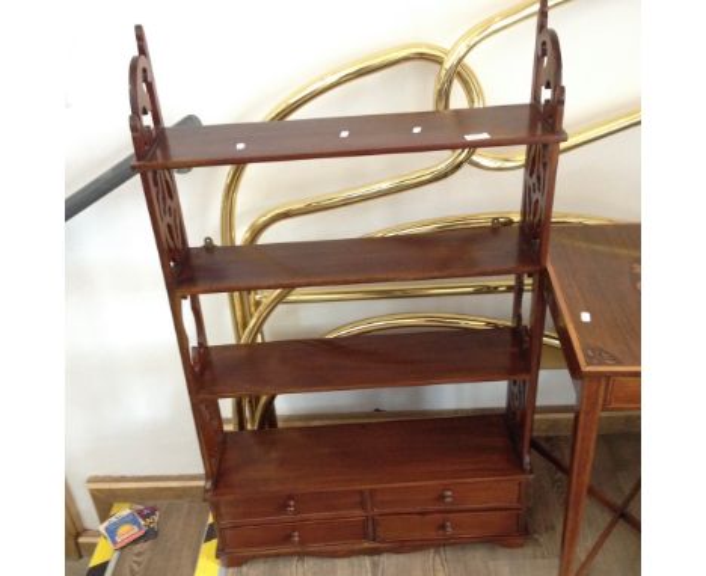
[request] Give me a length estimate for the lower shelf at column 367, row 487. Answer in cm.
[reply] 57 cm
[request] Give me a length estimate for the mahogany wall shelf at column 356, row 260. Answer in cm.
[reply] 57 cm
[request] How long is the shelf board at column 355, row 137, measured along its longest visible side? Answer in cm.
[reply] 65 cm
